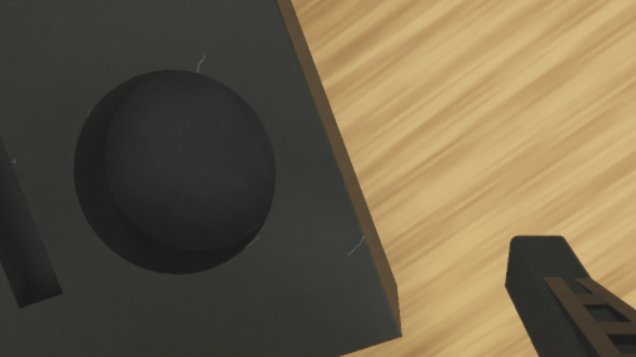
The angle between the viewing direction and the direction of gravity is 10°.
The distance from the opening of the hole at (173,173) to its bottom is 2 centimeters.
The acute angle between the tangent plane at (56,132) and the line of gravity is 90°.
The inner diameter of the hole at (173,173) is 4 centimeters.
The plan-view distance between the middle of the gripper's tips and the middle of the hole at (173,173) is 2 centimeters.
